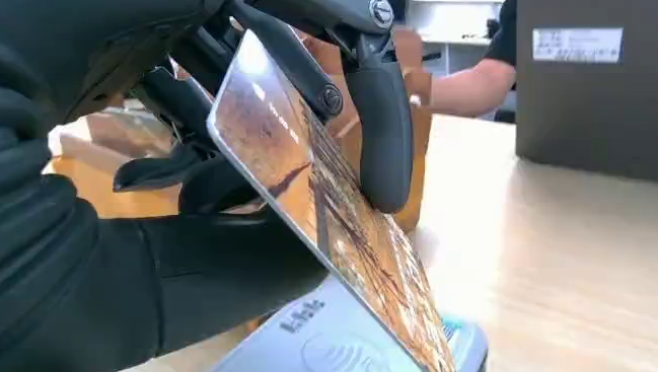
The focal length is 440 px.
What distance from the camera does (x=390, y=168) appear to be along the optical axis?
0.462 ft

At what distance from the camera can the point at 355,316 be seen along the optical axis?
189mm

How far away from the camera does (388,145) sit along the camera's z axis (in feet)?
0.46

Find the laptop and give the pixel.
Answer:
(651, 58)

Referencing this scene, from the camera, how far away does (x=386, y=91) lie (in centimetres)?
13.7
